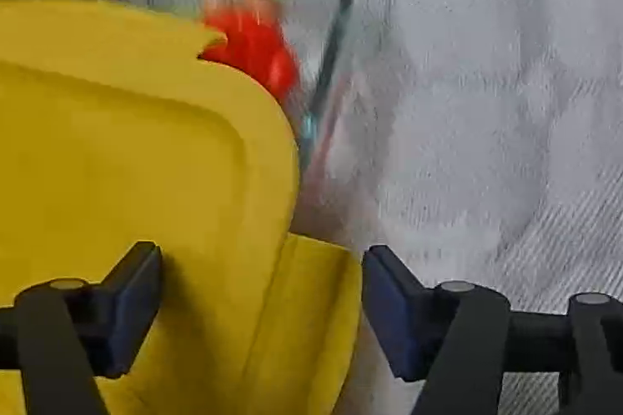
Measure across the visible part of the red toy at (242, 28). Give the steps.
Physical size ≈ 4.0 cm
Edge pixels: (202, 6), (295, 58)
Apparent size = √((295 - 202)² + (58 - 6)²) = 107 px
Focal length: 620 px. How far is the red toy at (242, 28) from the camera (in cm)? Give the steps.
Depth = focal length × physical size / apparent size = 620 × 4.0 / 107 = 23.2 cm
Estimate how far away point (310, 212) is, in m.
0.232
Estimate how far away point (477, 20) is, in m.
0.256
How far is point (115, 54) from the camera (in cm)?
17.2
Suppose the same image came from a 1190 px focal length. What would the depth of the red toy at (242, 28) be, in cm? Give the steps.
Depth = focal length × physical size / apparent size = 1190 × 4.0 / 107 = 44.5 cm
